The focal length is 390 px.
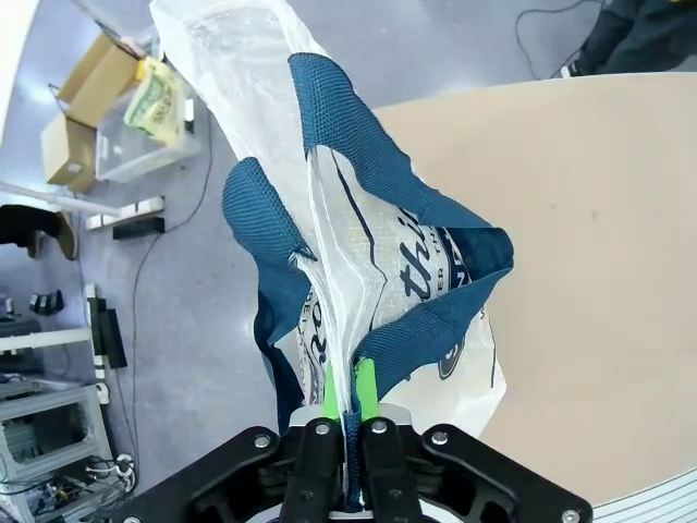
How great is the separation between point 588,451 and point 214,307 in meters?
1.398

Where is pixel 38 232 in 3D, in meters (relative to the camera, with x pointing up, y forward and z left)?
(0.300, 1.831, 1.932)

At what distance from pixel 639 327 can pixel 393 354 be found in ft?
1.464

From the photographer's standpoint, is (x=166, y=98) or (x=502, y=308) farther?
(x=166, y=98)

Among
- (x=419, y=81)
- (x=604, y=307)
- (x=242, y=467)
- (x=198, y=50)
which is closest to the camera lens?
(x=242, y=467)

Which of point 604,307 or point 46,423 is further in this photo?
point 46,423

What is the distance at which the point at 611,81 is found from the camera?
1.364ft

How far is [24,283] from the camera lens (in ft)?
6.111

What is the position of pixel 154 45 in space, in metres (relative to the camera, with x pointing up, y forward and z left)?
(1.143, 1.483, 0.975)

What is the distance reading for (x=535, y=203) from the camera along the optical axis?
0.449 meters

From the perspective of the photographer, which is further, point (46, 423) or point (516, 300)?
point (46, 423)

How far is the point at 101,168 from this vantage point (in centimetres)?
151.1

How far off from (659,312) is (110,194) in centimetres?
210.6

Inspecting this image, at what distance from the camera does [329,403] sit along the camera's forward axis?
121 millimetres

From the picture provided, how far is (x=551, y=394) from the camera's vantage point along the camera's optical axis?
17.62 inches

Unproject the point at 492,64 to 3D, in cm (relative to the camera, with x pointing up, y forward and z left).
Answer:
(80.3, 124.4, -50.6)

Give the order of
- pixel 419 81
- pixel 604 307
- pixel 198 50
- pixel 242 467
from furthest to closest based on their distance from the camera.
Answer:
pixel 419 81, pixel 604 307, pixel 198 50, pixel 242 467

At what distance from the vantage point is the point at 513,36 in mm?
1219

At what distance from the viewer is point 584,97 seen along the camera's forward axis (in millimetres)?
427

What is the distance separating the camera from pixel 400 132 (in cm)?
48.4

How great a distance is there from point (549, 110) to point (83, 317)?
218.1cm

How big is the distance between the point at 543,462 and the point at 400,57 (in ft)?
4.569

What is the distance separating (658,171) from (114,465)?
226.7 centimetres
